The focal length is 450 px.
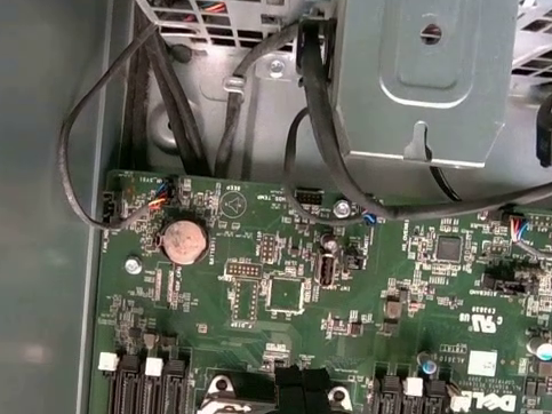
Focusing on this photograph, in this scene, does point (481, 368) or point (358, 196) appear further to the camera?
point (481, 368)

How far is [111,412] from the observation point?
210 mm

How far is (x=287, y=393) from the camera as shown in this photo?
0.13m

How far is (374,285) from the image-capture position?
21.2 cm

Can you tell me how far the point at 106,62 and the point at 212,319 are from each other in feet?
0.41

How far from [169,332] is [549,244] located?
0.603 feet

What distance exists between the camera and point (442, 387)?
0.20 meters

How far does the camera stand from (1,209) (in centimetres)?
13.6

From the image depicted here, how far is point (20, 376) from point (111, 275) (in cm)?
6.4

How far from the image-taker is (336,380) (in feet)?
0.70

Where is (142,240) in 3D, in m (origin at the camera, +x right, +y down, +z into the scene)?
(-0.063, 0.016, 0.211)

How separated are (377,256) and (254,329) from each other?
0.221 feet

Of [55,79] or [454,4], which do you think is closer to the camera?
[454,4]

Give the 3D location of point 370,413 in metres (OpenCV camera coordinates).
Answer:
(0.045, 0.098, 0.212)

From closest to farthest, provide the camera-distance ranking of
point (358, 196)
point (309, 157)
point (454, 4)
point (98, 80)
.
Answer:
1. point (454, 4)
2. point (358, 196)
3. point (98, 80)
4. point (309, 157)

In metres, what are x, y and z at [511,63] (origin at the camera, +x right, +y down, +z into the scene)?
(0.066, -0.041, 0.127)

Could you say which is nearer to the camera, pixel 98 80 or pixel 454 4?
pixel 454 4

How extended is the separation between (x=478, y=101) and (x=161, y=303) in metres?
0.16

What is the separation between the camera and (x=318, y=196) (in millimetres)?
206

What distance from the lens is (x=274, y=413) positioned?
0.369 feet

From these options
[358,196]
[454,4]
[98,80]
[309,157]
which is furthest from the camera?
[309,157]

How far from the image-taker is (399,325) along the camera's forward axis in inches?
8.36

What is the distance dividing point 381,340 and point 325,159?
0.359 ft
